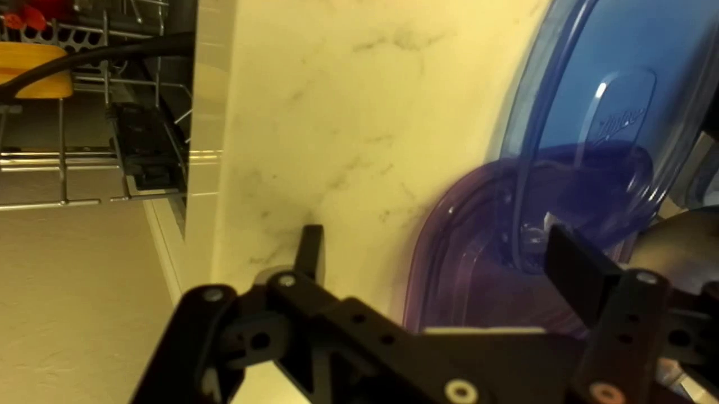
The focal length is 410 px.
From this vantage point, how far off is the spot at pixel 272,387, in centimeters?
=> Around 19.5 cm
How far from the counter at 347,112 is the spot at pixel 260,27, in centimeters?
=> Around 4.0 cm
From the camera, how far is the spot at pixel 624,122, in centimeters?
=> Around 23.5 cm
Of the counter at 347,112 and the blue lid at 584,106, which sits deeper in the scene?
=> The blue lid
